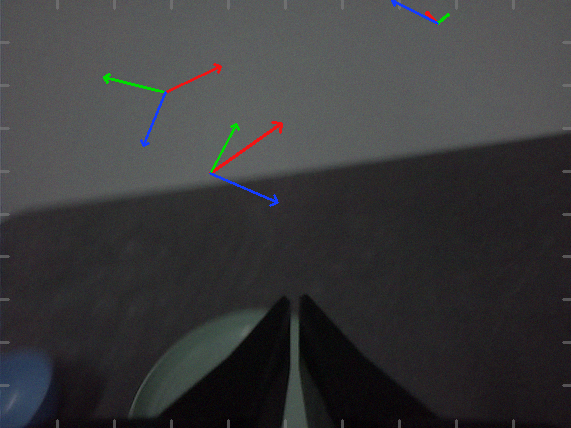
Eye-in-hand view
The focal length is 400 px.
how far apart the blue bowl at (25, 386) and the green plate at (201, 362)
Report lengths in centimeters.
About 19.8 cm
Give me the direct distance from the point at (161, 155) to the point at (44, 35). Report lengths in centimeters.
About 28.3 cm
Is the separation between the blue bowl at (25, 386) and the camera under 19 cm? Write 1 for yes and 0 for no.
0
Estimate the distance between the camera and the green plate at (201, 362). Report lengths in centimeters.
About 44.1 cm
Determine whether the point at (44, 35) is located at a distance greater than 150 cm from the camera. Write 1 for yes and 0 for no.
0
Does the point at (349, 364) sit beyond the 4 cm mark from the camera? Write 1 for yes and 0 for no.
1
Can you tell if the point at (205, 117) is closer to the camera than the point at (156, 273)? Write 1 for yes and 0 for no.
0
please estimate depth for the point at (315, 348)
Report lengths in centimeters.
About 8.9 cm
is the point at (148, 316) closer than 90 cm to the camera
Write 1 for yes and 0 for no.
1
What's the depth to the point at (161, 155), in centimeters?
About 81.2 cm
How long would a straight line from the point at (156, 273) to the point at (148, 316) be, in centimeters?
About 9.2 cm
